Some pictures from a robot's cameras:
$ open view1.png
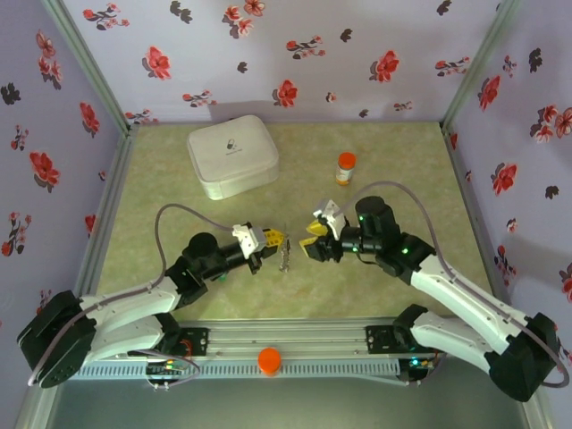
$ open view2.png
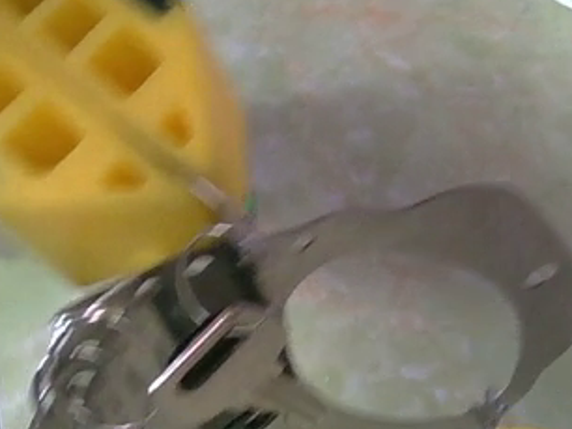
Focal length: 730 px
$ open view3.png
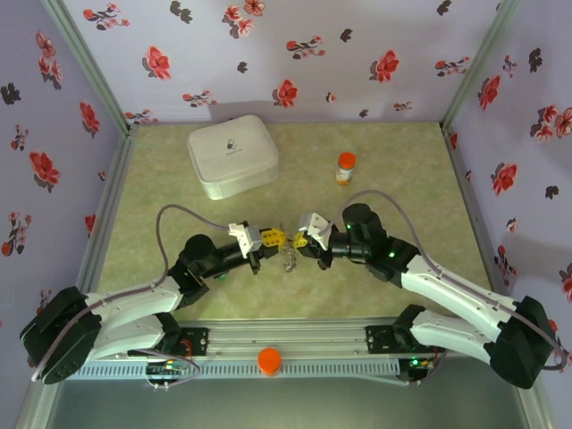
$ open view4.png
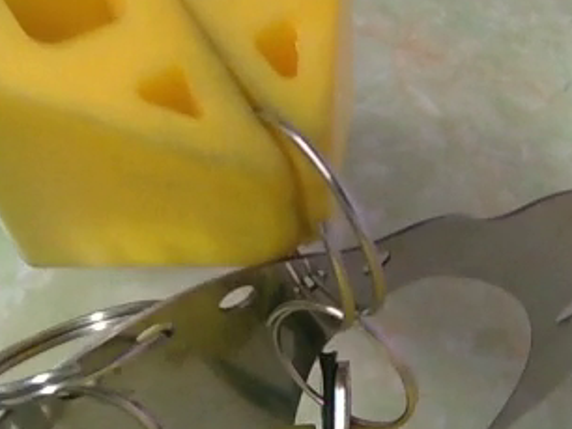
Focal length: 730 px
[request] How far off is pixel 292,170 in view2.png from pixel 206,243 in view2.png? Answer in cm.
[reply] 27.8
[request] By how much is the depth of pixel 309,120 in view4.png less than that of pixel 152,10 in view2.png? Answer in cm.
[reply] 5.6
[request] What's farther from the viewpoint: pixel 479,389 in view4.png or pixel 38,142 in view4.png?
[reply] pixel 479,389 in view4.png
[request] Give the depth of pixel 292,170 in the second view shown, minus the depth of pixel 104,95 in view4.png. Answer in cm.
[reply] 33.6
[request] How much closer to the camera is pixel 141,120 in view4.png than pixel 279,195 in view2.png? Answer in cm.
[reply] 32.8
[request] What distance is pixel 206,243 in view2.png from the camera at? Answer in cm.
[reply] 12.6
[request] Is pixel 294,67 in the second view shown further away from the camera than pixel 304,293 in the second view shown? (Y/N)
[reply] Y.
